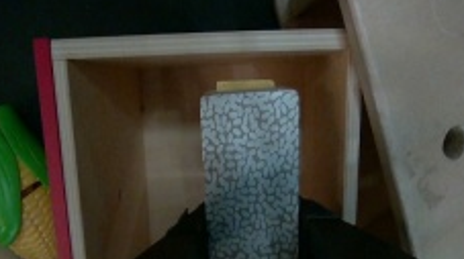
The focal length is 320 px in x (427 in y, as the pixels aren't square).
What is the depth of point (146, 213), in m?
0.218
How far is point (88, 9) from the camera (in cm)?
20.7
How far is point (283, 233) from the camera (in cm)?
12.1
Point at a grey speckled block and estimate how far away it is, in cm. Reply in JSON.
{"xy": [250, 139], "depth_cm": 11.4}
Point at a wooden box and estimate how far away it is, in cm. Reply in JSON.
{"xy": [121, 121], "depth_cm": 17.7}
